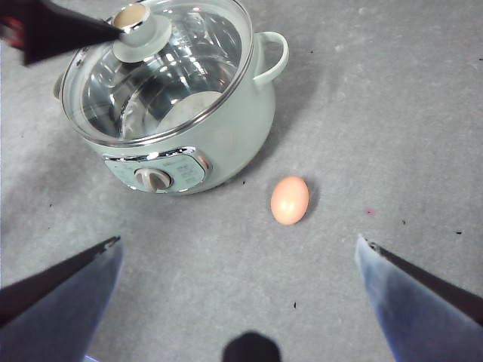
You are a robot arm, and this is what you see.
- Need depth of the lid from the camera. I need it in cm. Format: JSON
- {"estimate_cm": 47.2}
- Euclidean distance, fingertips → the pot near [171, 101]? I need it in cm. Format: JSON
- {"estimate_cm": 40.7}
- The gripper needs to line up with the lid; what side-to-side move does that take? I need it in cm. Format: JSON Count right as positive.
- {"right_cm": -15.2}
